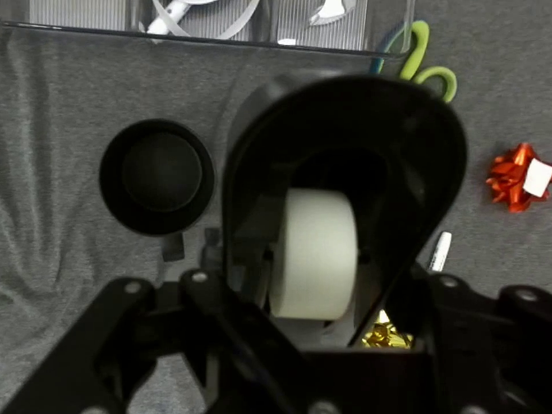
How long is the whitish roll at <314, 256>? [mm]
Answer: 39 millimetres
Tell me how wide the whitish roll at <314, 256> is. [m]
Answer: 0.021 metres
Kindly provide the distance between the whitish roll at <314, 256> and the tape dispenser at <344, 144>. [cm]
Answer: 3.2 centimetres
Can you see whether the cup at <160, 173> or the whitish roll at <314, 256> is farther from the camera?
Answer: The cup
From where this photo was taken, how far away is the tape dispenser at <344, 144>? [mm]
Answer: 104 millimetres
